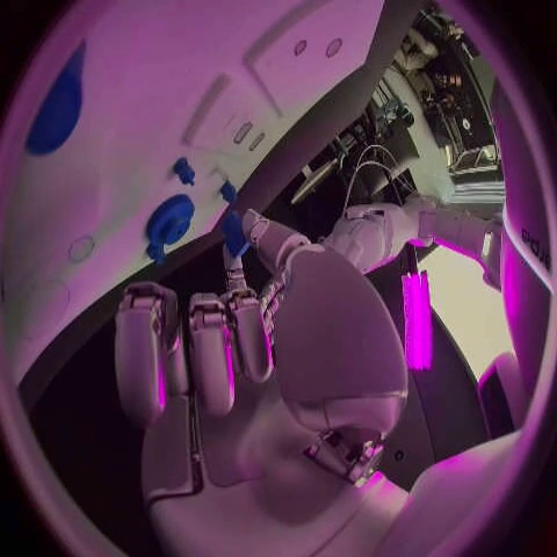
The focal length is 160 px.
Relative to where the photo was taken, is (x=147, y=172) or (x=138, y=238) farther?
(x=138, y=238)

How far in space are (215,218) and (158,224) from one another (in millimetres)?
167

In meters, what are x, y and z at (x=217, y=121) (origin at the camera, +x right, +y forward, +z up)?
(-0.045, 0.097, 0.101)

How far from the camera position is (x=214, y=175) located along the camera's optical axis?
17.2 cm

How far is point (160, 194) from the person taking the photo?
11.8 centimetres

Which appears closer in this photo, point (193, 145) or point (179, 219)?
point (193, 145)

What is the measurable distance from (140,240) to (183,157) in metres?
0.09

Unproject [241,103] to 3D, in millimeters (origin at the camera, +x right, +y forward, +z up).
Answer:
(-27, 99, 117)

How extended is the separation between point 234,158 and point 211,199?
0.220 feet

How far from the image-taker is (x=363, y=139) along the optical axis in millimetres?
512

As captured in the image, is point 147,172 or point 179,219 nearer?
point 147,172

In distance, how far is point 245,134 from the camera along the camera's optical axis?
0.14m

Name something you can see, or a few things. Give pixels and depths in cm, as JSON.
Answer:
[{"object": "gear", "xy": [172, 219], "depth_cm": 14.3}]

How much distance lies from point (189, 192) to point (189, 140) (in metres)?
0.07

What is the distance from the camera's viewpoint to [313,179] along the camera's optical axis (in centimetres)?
135.9

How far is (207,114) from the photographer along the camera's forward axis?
8.4 cm

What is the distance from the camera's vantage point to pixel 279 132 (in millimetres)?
190

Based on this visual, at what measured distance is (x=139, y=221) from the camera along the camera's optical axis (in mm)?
115
